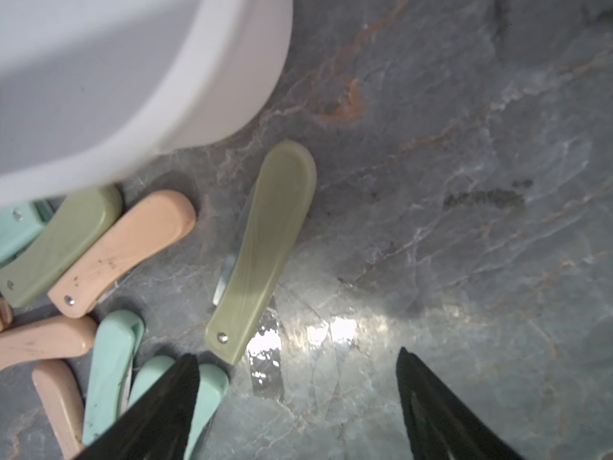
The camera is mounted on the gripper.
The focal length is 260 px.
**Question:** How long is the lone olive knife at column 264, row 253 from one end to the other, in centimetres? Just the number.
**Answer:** 10.2

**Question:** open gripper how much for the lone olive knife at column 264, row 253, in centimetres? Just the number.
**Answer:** 2.5

